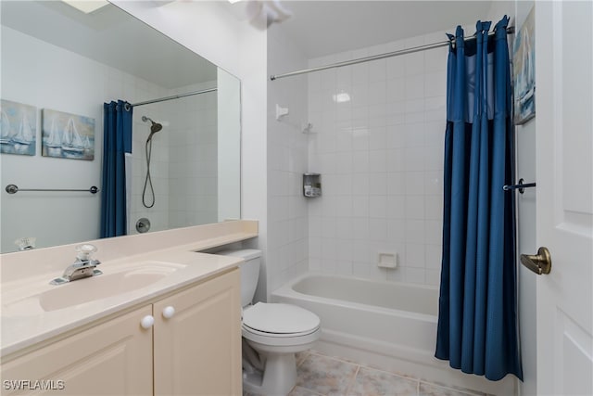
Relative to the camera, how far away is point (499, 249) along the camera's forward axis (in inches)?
53.6

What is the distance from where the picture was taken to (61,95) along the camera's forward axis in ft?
3.69

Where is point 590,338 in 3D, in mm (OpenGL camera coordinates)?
(522, -248, -489)

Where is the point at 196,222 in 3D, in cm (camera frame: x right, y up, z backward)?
(-63, -15, -175)

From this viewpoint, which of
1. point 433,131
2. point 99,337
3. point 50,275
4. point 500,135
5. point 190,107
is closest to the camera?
point 99,337

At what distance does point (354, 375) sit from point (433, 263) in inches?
43.8

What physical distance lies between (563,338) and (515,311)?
40.2 inches

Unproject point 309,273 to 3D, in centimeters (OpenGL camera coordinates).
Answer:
(12, -71, -262)

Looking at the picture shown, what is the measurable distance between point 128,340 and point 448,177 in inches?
64.8

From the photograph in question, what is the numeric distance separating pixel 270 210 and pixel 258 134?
570 mm

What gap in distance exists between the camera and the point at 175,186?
1.67 meters

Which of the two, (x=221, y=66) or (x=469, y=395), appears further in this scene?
(x=221, y=66)

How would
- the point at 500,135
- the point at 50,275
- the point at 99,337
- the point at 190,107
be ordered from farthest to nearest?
1. the point at 190,107
2. the point at 500,135
3. the point at 50,275
4. the point at 99,337

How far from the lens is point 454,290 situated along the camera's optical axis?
4.91 ft

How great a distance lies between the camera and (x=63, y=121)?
1.13 m

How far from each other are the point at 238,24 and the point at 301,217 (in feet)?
5.39

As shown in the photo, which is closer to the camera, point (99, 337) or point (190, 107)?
point (99, 337)

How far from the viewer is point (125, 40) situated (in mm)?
1375

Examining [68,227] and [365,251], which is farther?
[365,251]

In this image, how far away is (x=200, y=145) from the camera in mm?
1835

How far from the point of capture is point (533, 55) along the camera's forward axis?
110 cm

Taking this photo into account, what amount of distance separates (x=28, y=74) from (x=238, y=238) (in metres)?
1.26

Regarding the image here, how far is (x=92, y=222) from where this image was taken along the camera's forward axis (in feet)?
3.98
